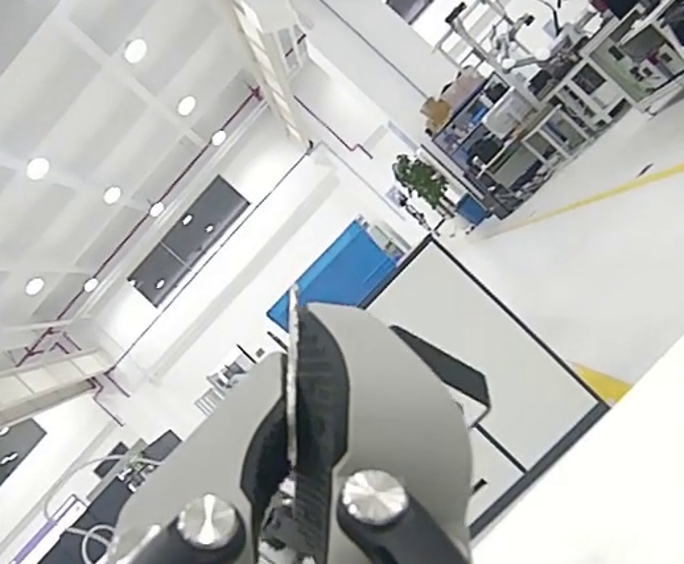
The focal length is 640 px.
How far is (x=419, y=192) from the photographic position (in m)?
6.507

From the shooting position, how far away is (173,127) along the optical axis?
6.654m

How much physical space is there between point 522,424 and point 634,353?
0.677 metres

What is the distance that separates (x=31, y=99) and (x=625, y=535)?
17.717 feet

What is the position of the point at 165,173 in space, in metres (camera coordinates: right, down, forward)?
(-1.836, -1.227, 6.935)

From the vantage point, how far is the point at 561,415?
86.76 inches

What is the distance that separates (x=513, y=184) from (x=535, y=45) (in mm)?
1339

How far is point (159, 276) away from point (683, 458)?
665.5 cm

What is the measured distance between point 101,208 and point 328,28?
2877 mm

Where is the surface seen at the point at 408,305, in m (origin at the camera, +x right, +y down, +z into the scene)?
(0.242, 0.070, 2.081)

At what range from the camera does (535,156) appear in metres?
6.341

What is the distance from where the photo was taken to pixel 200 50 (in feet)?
20.939

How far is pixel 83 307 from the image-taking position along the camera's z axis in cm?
677.6

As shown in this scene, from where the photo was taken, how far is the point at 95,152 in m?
6.018

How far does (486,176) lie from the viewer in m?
6.364

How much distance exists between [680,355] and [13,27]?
16.069ft

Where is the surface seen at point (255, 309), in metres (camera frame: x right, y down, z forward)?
(-0.787, 0.253, 6.484)

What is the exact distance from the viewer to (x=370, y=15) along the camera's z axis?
5.728 m
